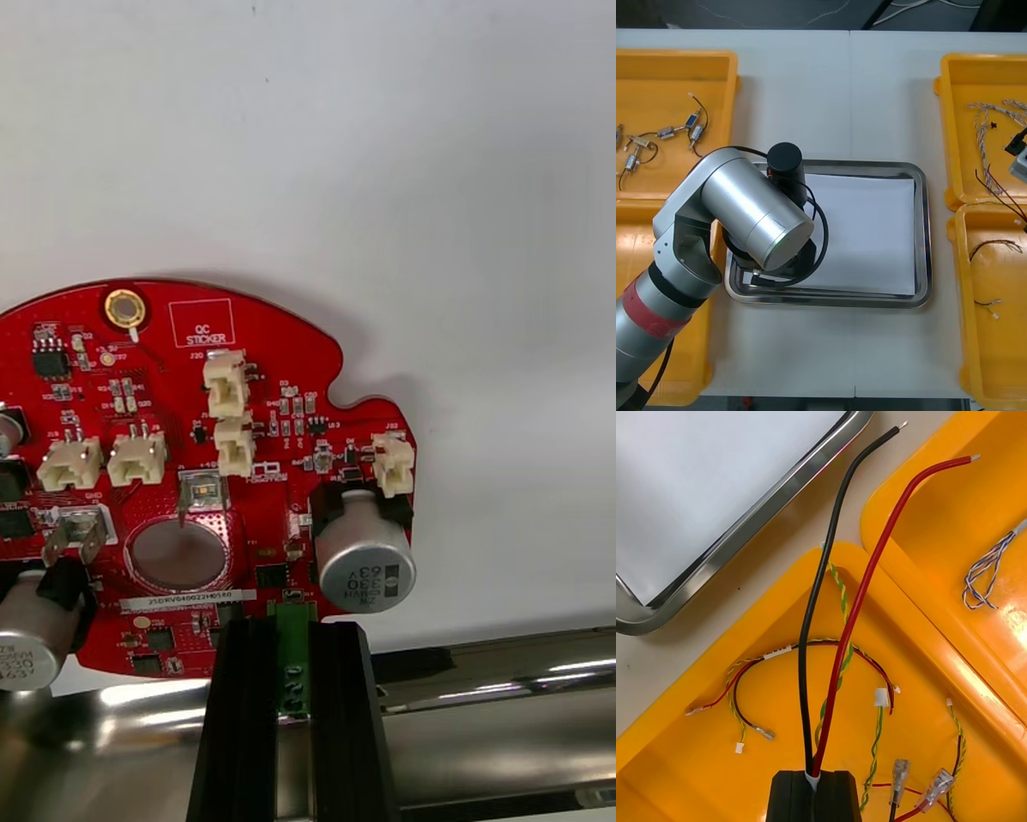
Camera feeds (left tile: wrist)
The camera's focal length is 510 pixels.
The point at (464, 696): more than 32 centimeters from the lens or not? nope
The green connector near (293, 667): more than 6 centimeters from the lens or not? yep
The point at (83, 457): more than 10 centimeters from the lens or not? nope
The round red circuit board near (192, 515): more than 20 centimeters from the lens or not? nope
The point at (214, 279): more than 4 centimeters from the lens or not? yep
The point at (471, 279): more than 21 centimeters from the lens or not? nope
